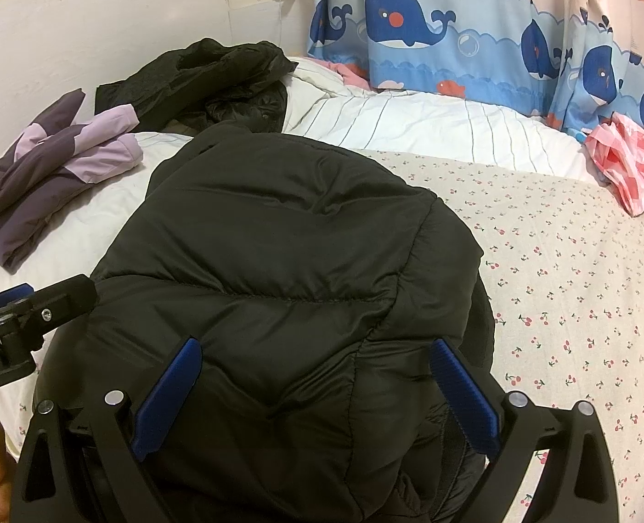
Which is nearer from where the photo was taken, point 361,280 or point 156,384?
point 156,384

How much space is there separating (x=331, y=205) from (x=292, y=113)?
59.6 centimetres

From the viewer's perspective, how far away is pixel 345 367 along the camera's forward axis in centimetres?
9.4

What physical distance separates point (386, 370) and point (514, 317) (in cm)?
23.2

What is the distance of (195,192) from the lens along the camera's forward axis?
152 mm

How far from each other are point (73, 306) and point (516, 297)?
0.37 metres

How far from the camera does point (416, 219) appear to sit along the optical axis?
12.8cm

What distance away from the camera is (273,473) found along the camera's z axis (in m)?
0.08

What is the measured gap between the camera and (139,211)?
0.15m

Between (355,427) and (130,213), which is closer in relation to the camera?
(355,427)

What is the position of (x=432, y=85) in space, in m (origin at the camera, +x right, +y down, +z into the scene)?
(0.358, -0.558, 0.723)

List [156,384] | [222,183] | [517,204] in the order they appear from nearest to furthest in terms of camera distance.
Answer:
[156,384] → [222,183] → [517,204]

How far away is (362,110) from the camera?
0.63 m

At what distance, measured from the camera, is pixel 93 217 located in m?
0.30

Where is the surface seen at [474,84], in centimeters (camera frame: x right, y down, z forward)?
(49.6, -56.5, 67.8)

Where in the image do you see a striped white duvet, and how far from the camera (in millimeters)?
(430,125), 585 millimeters

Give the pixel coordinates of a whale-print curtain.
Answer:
(453, 29)

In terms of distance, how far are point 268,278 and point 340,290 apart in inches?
1.18

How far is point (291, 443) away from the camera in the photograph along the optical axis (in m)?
0.08

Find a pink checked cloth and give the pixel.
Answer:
(627, 162)
